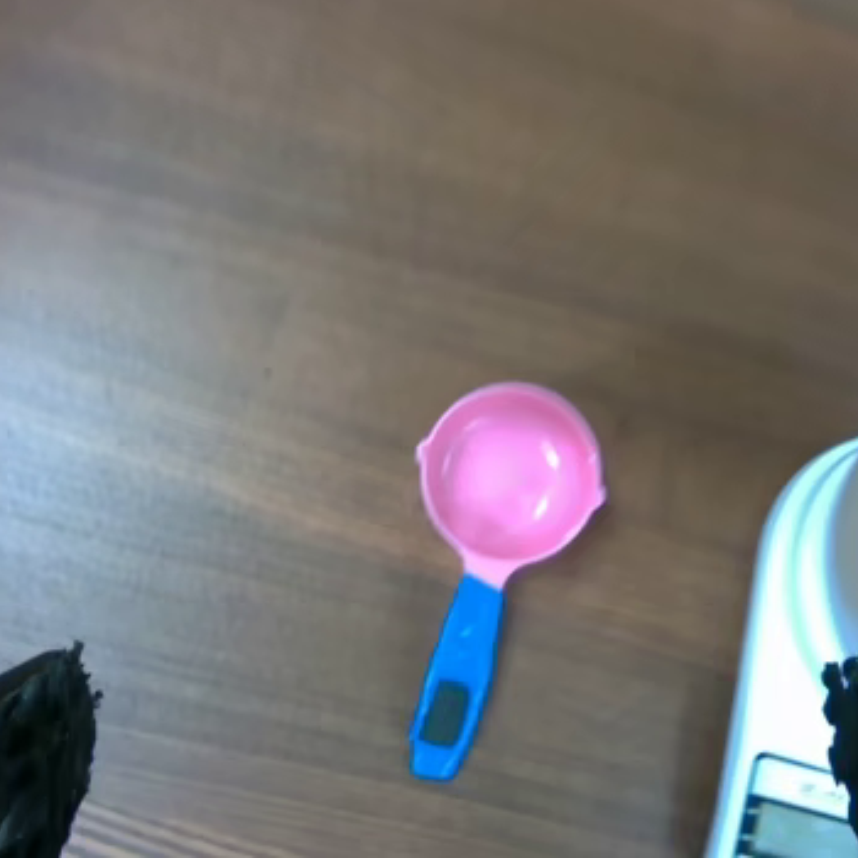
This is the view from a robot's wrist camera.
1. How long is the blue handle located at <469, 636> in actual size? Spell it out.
Three inches
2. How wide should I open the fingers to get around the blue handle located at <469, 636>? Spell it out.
One inch
